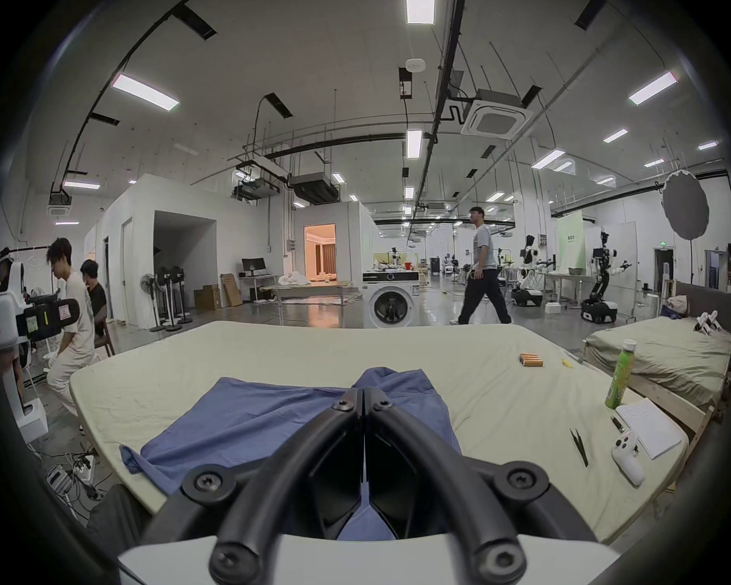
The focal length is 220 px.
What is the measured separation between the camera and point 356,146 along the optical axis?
275.48 inches

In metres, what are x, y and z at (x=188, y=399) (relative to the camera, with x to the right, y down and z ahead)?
(-0.520, 0.311, 0.465)

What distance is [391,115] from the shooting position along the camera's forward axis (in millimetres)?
4991

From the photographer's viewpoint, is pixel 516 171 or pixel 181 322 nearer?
pixel 181 322

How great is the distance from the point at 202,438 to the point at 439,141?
8.803 metres

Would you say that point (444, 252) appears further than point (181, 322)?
Yes

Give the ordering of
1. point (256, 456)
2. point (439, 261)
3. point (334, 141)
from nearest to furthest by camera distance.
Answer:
point (256, 456)
point (334, 141)
point (439, 261)

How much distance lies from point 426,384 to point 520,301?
15.479 feet

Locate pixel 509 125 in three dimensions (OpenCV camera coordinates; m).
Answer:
(2.406, -2.819, 2.515)

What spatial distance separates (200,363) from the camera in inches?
27.60

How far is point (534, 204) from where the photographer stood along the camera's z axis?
212.31 inches

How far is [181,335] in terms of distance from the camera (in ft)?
3.291

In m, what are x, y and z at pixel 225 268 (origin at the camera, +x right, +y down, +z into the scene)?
(-3.832, -0.654, 5.286)

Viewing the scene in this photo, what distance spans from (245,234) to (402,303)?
5806mm

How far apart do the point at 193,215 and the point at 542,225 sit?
982.3cm

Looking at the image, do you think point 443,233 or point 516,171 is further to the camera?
point 443,233

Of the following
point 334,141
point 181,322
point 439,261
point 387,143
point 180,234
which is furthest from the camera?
point 439,261

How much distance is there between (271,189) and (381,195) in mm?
5025

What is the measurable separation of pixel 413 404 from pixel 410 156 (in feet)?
17.498

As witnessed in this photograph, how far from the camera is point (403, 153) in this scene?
7465 millimetres

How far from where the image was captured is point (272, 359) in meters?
0.809

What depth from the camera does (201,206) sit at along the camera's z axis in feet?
14.111

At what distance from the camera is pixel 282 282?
252.6 centimetres
